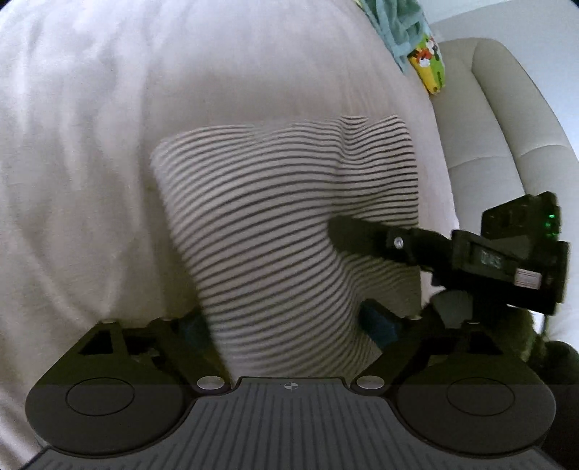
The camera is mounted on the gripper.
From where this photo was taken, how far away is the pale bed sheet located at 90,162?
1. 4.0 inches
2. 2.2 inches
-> 1
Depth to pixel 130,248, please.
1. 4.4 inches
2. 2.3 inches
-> 1
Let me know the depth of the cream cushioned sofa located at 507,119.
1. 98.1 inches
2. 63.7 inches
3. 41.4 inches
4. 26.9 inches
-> 4
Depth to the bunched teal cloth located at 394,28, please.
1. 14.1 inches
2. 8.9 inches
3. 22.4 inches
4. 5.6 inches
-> 3
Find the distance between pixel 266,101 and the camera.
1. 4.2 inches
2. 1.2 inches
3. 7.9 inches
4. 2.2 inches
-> 3
